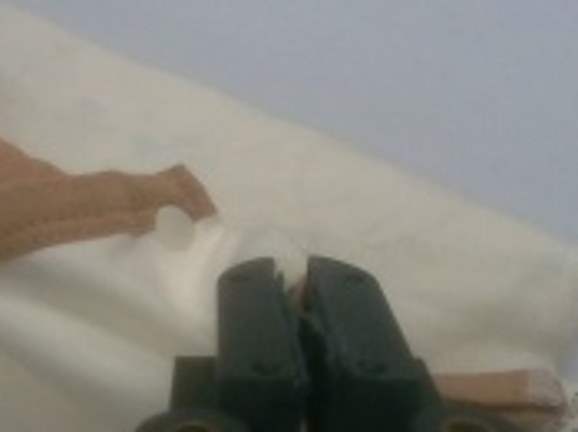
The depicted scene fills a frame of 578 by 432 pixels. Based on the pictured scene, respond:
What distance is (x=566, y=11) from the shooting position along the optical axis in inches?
12.67

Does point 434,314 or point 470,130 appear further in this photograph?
point 470,130

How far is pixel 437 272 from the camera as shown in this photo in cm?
20.6

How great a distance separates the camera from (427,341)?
18.7 cm

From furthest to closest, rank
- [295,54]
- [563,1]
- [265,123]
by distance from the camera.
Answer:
[563,1], [295,54], [265,123]

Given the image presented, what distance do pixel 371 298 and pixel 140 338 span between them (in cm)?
5.2

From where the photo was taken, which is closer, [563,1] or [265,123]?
[265,123]

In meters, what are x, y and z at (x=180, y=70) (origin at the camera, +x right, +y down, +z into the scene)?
(-0.042, -0.056, 0.279)

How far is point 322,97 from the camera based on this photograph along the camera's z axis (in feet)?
0.886

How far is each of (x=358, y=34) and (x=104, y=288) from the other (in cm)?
20.3

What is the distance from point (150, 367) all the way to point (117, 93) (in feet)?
0.535

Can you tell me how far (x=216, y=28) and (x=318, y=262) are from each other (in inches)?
8.43

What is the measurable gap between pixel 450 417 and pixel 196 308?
0.061 m

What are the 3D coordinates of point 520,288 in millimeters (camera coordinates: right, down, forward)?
(63, 20, 202)

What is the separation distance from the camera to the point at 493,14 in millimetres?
317

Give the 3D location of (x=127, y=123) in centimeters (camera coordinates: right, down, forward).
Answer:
(-5.8, -3.3, 25.4)

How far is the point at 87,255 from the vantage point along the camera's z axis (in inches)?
5.35

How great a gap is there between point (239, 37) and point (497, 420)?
24.6cm

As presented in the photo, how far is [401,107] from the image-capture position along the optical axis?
0.267 m

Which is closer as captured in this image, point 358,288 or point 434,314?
point 358,288

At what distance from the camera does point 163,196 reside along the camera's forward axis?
15.0 cm

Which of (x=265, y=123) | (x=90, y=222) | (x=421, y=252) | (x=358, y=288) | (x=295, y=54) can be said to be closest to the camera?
(x=358, y=288)

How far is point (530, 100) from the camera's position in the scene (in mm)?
273
